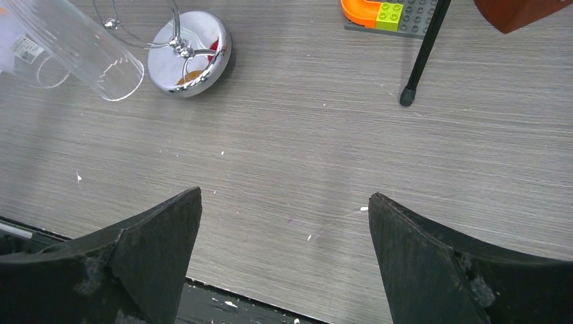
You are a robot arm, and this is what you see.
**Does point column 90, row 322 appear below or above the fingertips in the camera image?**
below

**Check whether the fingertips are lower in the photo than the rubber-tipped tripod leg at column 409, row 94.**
yes

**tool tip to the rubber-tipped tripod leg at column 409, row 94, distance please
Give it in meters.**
0.313 meters

